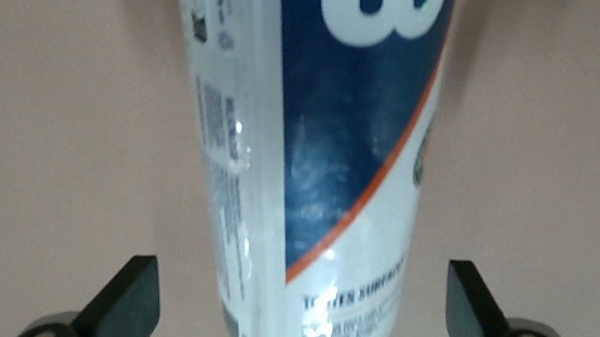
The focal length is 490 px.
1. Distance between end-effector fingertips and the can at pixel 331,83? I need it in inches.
About 3.4 inches.
